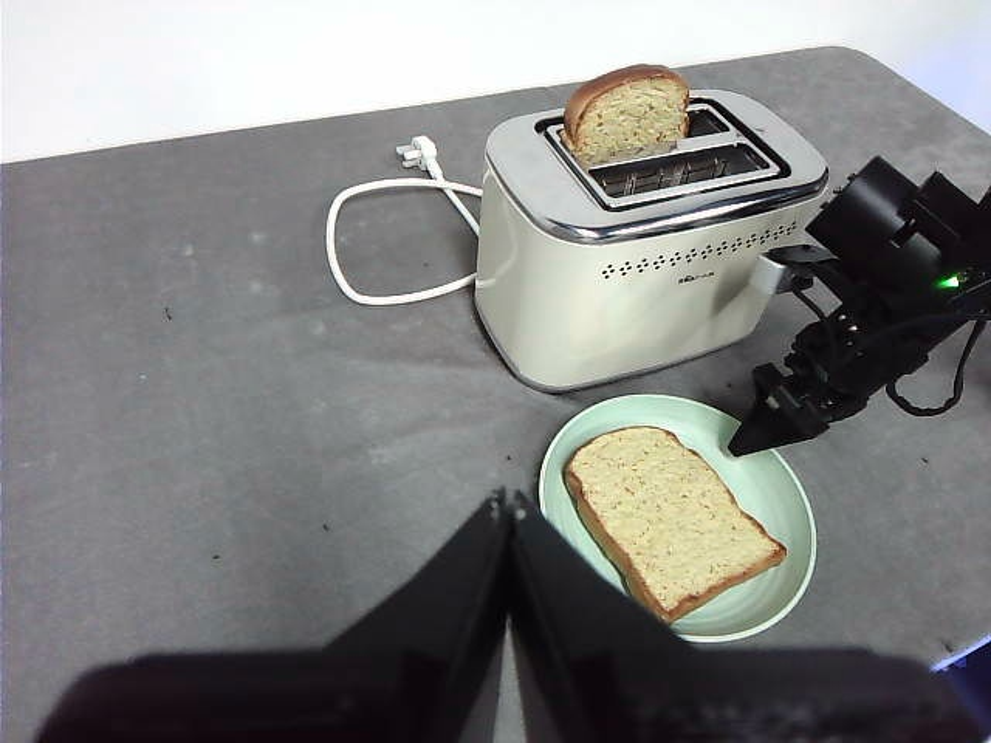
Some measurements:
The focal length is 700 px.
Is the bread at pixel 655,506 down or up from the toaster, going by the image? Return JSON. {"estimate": "down"}
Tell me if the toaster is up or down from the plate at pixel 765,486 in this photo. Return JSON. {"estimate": "up"}
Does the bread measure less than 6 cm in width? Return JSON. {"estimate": false}
